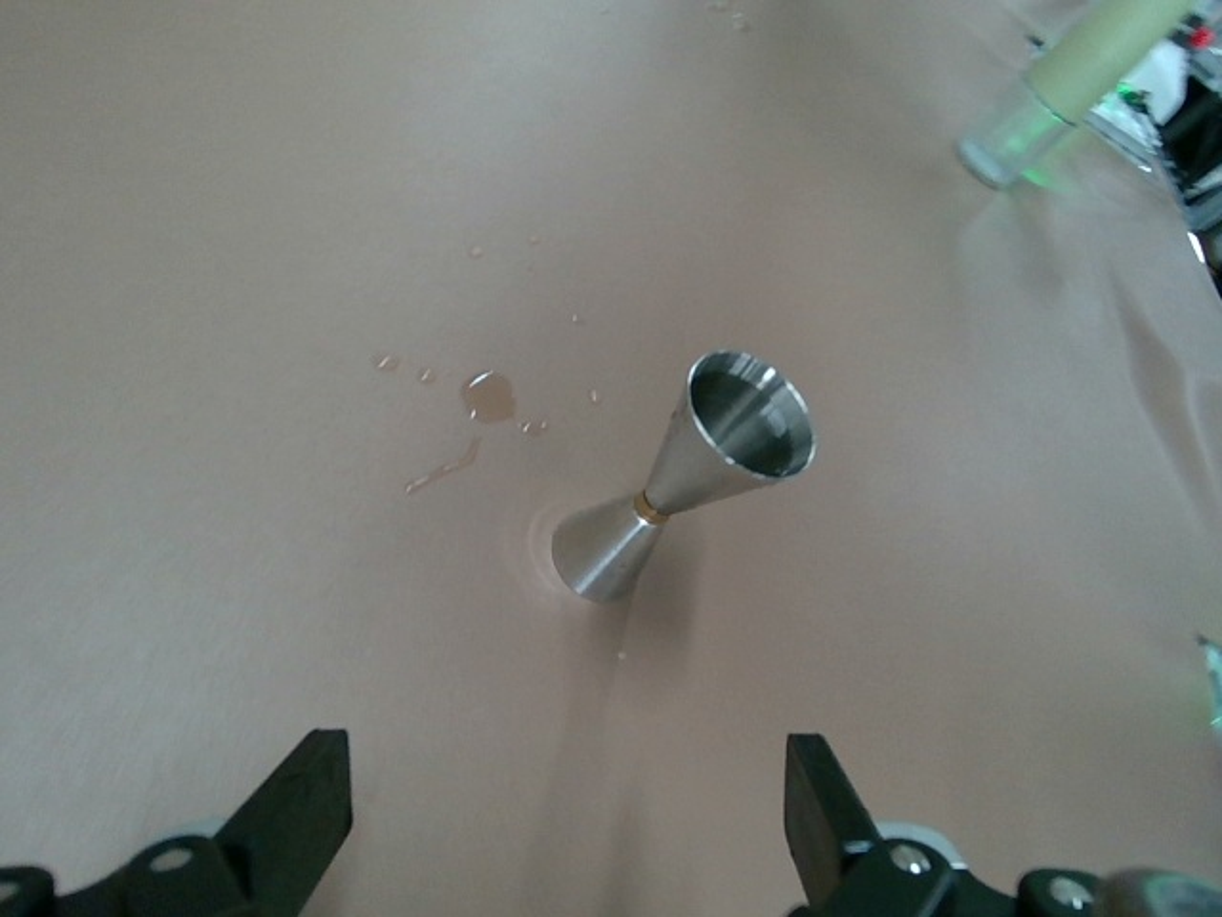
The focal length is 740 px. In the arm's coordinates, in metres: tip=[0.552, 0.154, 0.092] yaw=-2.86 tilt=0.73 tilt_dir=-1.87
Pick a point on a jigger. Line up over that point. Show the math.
Jigger: at (739, 434)
Where the gripper would land: (452, 791)
Offset right in the image ≈ 0.066 m
Offset up in the image ≈ 0.107 m
Image right, in the arm's axes = (cos(yaw), sin(yaw)) = (cos(-2.86), sin(-2.86)) = (-0.961, -0.278)
Image up, in the arm's axes = (-sin(yaw), cos(yaw)) = (0.278, -0.961)
Move = offset right * image right + offset up * image up = 0.066 * (-0.961, -0.278) + 0.107 * (0.278, -0.961) = (-0.034, -0.121) m
Target = tip + move = (0.552, 0.154) + (-0.034, -0.121) = (0.518, 0.033) m
Length of the move = sqrt((-0.034)^2 + (-0.121)^2) = 0.126 m
Lined up already (within 0.02 m)? 0.126 >= 0.02, so no
